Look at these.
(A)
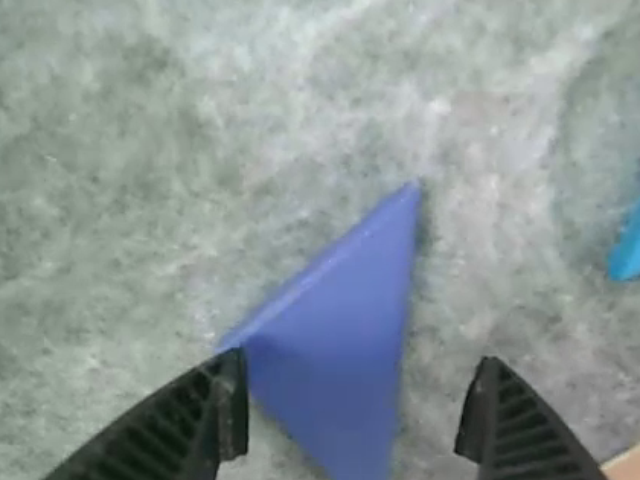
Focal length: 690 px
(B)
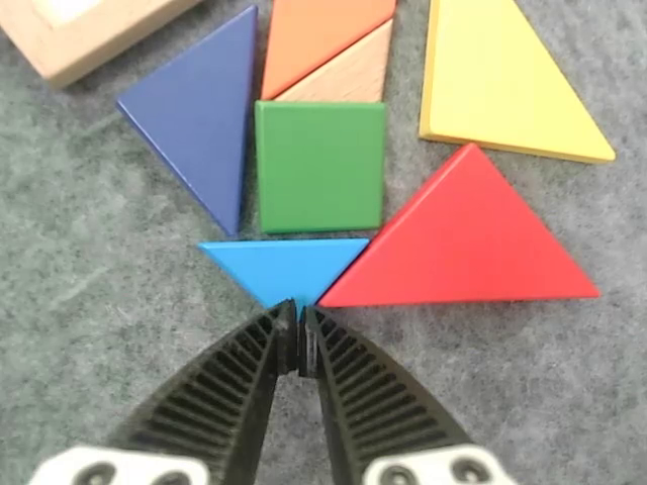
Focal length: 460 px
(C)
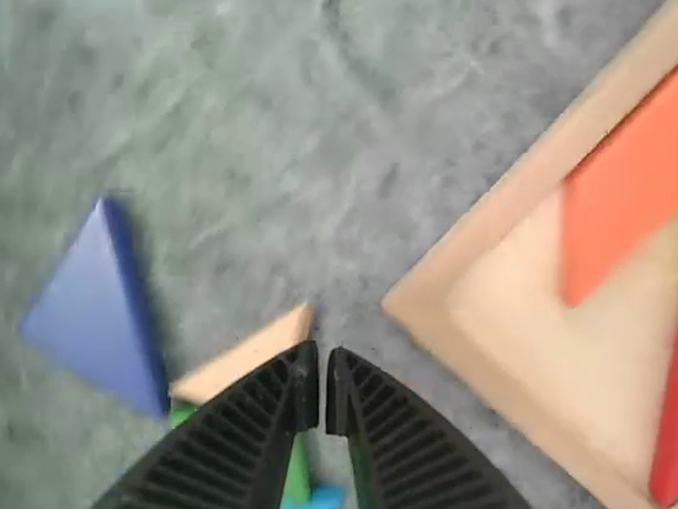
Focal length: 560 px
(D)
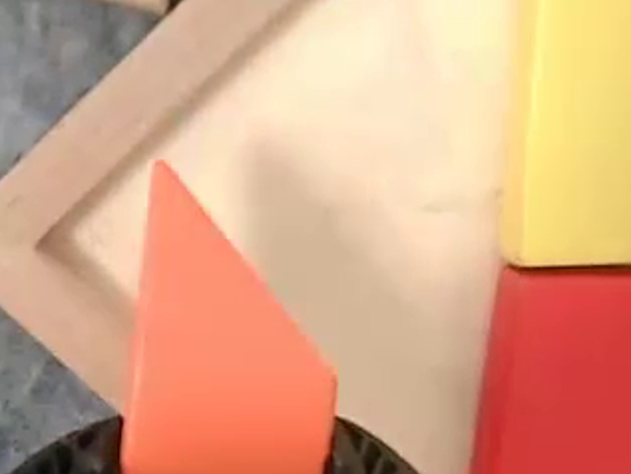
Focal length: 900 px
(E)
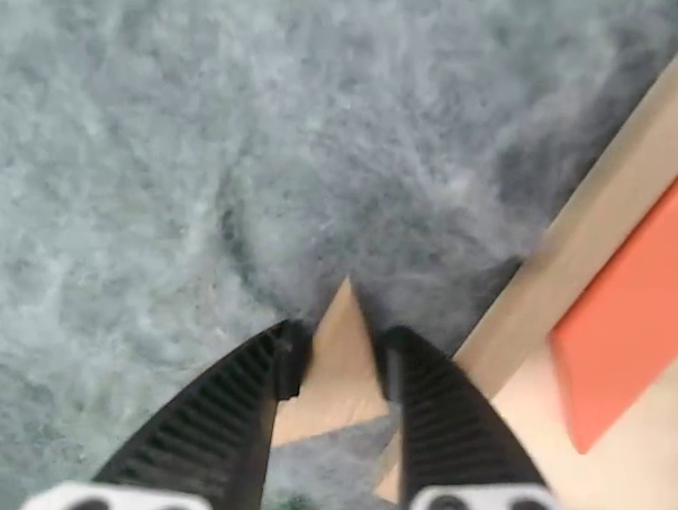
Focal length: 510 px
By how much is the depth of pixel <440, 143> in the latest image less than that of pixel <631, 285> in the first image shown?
3.6 cm
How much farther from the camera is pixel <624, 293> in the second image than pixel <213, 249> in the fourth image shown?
4.9 cm
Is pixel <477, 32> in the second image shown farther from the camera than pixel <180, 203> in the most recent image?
yep
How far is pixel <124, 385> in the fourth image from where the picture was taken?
14.3 cm
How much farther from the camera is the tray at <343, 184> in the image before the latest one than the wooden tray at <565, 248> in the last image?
4.4 cm
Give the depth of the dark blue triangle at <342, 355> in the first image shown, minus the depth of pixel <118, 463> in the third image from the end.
-5.1 cm
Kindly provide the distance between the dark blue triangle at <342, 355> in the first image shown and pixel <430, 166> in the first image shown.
3.8 cm
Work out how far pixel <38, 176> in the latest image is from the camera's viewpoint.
10.6 cm
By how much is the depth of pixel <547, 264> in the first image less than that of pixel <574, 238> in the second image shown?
2.2 cm
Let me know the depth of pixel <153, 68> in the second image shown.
12.9 cm
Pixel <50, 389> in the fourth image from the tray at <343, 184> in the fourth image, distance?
5.8 cm
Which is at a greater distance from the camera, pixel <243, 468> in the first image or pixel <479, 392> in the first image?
pixel <243, 468> in the first image
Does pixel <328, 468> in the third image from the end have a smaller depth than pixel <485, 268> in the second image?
nope
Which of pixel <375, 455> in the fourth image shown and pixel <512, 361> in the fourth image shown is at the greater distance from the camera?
pixel <512, 361> in the fourth image shown
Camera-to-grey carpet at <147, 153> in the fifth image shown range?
10.3 cm
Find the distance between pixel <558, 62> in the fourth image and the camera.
14.0 cm
